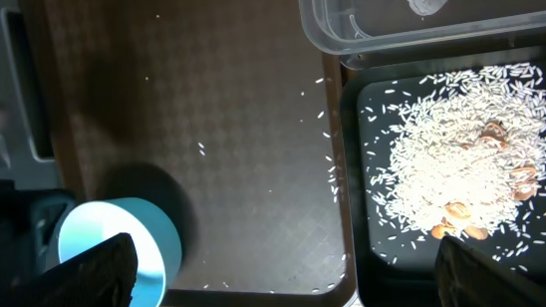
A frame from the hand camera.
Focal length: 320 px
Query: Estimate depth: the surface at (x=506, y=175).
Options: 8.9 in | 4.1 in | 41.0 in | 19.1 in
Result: 8.9 in
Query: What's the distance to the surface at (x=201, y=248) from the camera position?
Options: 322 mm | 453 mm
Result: 322 mm
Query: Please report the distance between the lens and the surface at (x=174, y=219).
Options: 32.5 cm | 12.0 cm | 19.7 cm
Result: 32.5 cm
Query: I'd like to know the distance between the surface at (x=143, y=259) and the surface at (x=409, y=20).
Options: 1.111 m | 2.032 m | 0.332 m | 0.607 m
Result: 0.332 m
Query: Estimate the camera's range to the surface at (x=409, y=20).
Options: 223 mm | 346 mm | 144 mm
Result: 223 mm
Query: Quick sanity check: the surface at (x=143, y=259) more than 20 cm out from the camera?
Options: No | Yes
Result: Yes
